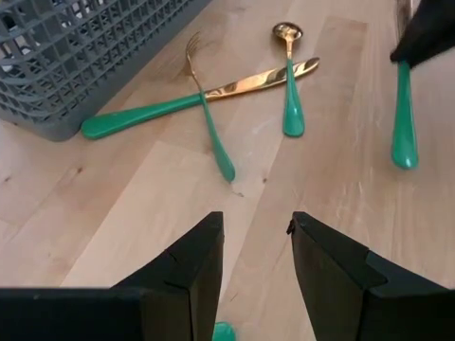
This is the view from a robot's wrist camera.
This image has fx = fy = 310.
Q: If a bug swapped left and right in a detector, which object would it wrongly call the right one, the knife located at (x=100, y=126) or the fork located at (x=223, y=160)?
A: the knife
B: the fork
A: A
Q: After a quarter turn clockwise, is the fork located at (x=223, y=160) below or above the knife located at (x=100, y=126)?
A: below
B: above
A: A
